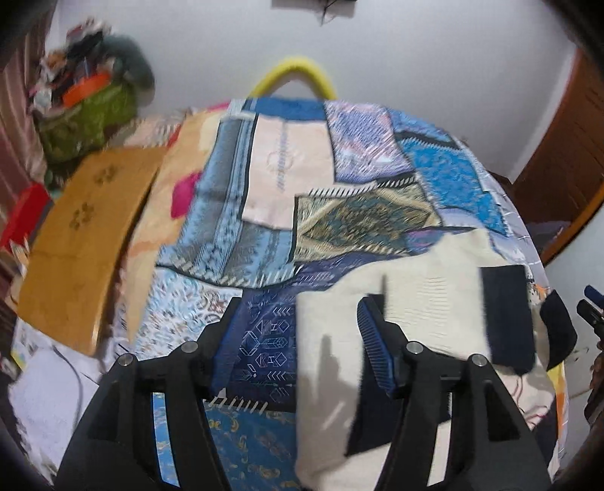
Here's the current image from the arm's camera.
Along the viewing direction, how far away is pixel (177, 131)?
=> 47.6 cm or so.
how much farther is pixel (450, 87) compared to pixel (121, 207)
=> Depth difference is 65.1 cm.
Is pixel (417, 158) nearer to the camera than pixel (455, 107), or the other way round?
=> pixel (417, 158)
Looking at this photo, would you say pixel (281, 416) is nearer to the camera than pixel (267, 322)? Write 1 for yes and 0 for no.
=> 1
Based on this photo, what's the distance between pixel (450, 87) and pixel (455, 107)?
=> 16.7 cm or so.
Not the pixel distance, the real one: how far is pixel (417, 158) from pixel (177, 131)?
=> About 59.1 cm apart.
